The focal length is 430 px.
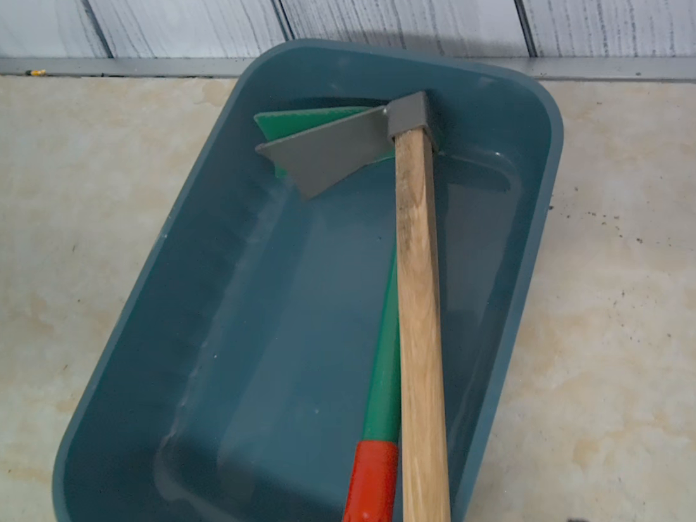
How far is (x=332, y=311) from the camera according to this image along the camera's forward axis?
33.5cm

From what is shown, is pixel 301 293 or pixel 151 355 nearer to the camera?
pixel 151 355

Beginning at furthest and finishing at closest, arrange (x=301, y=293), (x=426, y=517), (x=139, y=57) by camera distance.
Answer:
(x=139, y=57), (x=301, y=293), (x=426, y=517)

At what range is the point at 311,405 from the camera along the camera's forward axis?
318 mm

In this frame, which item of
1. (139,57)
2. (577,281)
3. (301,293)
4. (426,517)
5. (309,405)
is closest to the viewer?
(426,517)

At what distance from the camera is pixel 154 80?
1.649 ft

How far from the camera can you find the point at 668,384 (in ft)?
0.779

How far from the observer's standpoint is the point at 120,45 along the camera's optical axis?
556 millimetres

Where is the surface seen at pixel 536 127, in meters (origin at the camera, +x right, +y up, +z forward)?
(0.130, 0.085, 0.276)

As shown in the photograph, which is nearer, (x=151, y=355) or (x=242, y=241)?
(x=151, y=355)

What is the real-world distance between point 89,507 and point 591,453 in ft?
1.013

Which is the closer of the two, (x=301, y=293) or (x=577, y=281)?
(x=577, y=281)

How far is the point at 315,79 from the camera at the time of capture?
359 mm

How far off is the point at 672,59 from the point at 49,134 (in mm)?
608

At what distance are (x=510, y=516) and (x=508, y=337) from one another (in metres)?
0.118

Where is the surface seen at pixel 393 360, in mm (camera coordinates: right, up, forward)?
(28, -55, 246)

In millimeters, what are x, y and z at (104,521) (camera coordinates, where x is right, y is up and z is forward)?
(-140, -145, 279)

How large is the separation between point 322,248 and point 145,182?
0.202 m

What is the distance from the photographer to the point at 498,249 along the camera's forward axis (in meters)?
0.303

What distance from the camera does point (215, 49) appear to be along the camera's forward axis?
50.9 cm

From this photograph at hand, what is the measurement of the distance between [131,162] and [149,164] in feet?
0.070

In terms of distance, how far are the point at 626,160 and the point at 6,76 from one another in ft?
2.222

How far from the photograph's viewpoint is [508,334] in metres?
0.221
